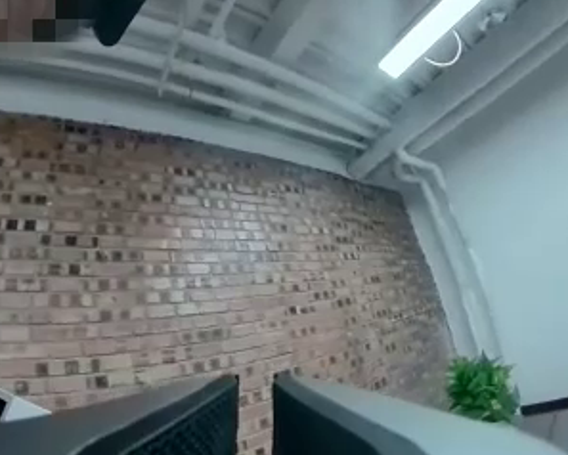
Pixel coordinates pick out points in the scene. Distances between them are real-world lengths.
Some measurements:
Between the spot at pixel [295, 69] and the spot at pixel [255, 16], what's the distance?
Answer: About 0.53m
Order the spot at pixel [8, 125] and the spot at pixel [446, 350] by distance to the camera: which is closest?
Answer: The spot at pixel [8, 125]
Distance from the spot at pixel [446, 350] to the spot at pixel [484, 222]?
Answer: About 1.15m
